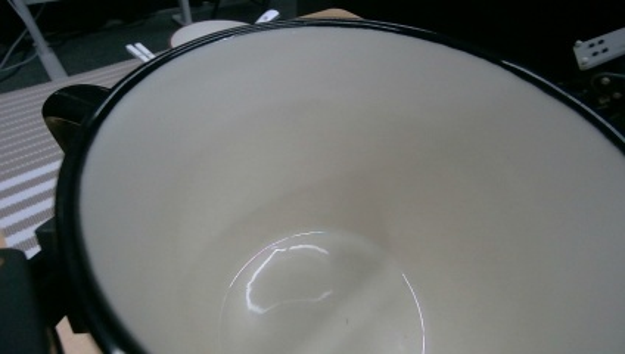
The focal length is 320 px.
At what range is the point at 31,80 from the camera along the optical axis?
1.393m

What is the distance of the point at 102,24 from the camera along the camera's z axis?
1808mm

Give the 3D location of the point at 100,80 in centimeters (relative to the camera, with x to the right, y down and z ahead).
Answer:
(-27.9, -12.8, 41.8)

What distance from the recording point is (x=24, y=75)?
1411 millimetres

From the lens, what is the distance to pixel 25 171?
0.303 metres

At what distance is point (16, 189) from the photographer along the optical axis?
290 mm

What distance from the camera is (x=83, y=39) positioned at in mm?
1710

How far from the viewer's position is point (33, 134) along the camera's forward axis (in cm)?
33.8

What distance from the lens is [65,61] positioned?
154.9cm

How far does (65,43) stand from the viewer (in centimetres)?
165.9

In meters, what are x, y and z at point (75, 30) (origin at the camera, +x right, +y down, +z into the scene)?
(-1.288, -0.800, 1.726)
